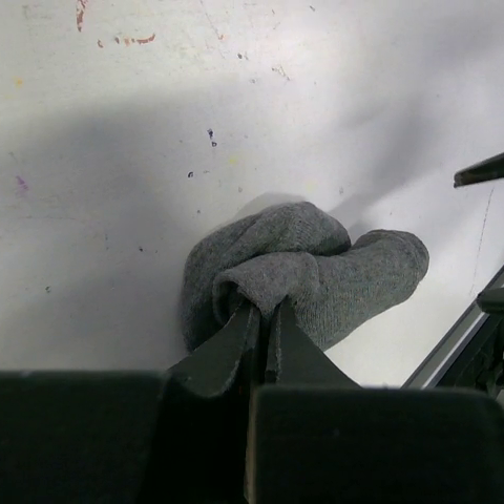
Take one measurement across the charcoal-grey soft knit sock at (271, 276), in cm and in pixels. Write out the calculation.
Physical span ≈ 9.8 cm
Endpoints: (185, 276), (423, 276)
Span in the image = 423 - 185 = 238 px
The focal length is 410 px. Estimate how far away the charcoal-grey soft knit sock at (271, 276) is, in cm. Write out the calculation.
Distance = focal length · physical span / span in the image = 410 · 9.8 / 238 = 16.9 cm
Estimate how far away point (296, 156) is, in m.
0.177
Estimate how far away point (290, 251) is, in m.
0.157
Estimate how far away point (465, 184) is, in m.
0.135
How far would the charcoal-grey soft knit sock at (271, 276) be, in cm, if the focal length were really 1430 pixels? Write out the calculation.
Distance = focal length · physical span / span in the image = 1430 · 9.8 / 238 = 58.9 cm
